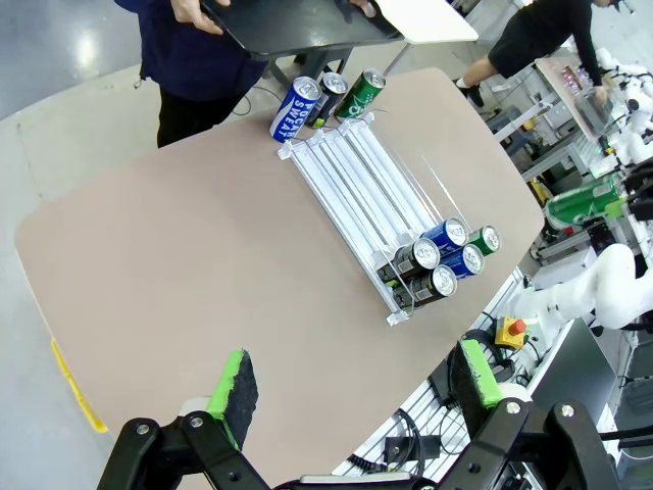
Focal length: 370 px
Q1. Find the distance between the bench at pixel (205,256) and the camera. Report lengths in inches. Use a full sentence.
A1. The bench at pixel (205,256) sits 21.6 in from the camera.

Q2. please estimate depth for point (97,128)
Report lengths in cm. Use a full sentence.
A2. Point (97,128) sits 139.2 cm from the camera.

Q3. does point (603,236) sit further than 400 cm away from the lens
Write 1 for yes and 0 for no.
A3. 0

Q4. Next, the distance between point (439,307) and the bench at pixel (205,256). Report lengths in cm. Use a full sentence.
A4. From point (439,307) to the bench at pixel (205,256) it is 45.2 cm.

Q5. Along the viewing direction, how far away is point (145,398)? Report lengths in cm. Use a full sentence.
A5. The distance from the camera to point (145,398) is 44.3 cm.

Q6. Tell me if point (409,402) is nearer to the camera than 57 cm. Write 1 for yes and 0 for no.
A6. 0

